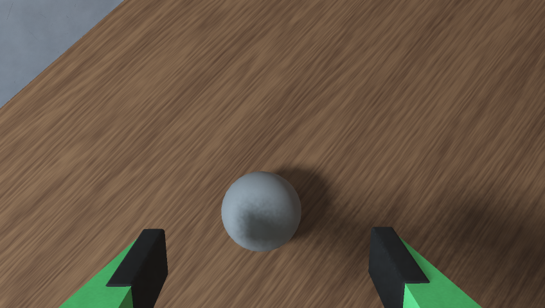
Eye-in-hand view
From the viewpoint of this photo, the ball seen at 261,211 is 18 centimeters away.
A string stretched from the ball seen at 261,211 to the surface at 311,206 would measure 5 centimeters.
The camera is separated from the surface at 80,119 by 24 centimeters.
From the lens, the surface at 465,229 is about 22 centimeters away.
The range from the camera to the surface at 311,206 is 22 centimeters.
